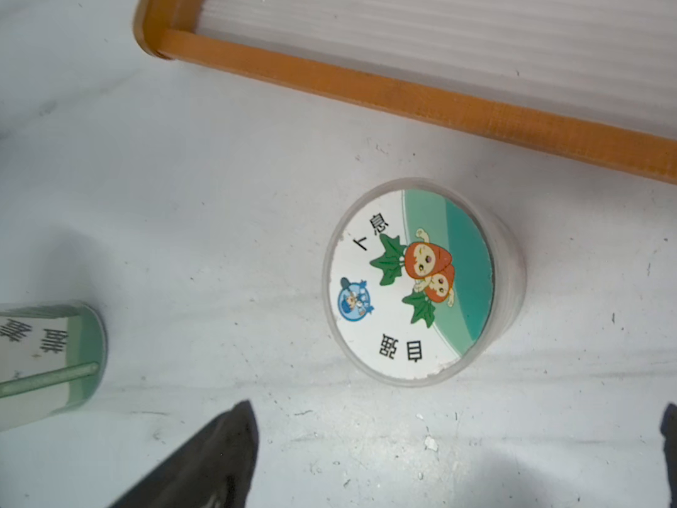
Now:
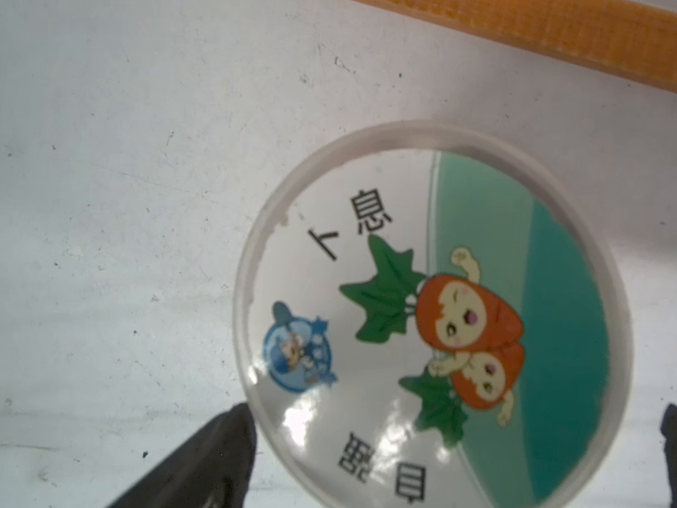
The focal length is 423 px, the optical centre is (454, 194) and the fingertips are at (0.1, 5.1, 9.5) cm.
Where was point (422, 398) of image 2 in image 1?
[413, 305]
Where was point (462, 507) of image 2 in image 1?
[440, 355]
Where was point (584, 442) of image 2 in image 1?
[489, 308]
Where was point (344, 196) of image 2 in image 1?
[366, 219]
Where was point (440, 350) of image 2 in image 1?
[418, 278]
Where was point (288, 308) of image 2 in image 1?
[347, 279]
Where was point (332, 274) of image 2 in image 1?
[365, 257]
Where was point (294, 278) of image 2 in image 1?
[348, 264]
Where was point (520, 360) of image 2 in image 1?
[453, 273]
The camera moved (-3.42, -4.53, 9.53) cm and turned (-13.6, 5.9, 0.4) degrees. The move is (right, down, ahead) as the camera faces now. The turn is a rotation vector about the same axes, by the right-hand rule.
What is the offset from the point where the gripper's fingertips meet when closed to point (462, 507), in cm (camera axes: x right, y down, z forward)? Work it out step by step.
Match in image 1: (440, 355)
Lens distortion: small
Without the rotation = (440, 355) rotated by (13.6, -5.9, -0.4) degrees = (399, 249)
Shift in y = 249 - 507 = -258 px
Pixels from centre = 249 - 194 = 55 px
Depth = (focal length * move down - pixels from centre * move ahead) / shift = (423 * (-4.53) - 55 * 9.53) / (-258) = (-1916.19 - 524.15) / (-258) = -2440.34 / (-258) = 9.5 cm
Right of the camera ~ 0.2 cm
Down from the camera ~ 6.5 cm
Offset = (right, down, depth) - fingertips = (0.2, 6.5, 9.5) - (0.1, 5.1, 9.5) = (0.1, 1.4, 0.0) cm
If I closed now, would that point be between the fingertips? maybe
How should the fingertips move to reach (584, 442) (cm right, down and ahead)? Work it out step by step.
Match in image 1: (489, 308)
Lens distortion: small
Without the rotation = (489, 308) rotated by (13.6, -5.9, -0.4) degrees = (445, 205)
Shift in y = 205 - 442 = -237 px
Pixels from centre = 205 - 194 = 11 px
Depth = (focal length * move down - pixels from centre * move ahead) / shift = (423 * (-4.53) - 11 * 9.53) / (-237) = (-1916.19 - 104.83) / (-237) = -2021.02 / (-237) = 8.5 cm
Right of the camera ~ 2.6 cm
Down from the camera ~ 4.7 cm
Offset = (right, down, depth) - fingertips = (2.6, 4.7, 8.5) - (0.1, 5.1, 9.5) = (2.5, -0.4, -1.0) cm
If I closed now, would that point be between the fingertips? maybe
